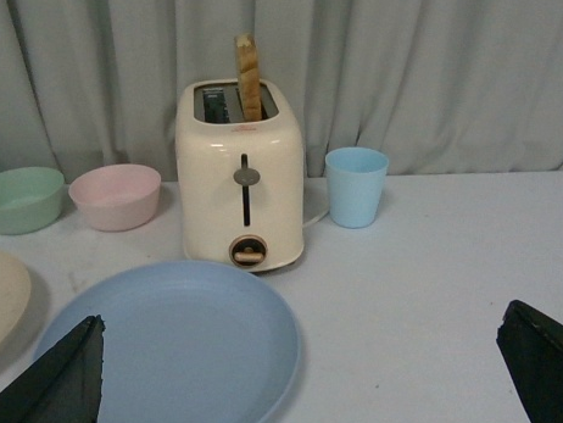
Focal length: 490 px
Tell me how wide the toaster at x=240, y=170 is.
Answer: My estimate is 12.6 centimeters.
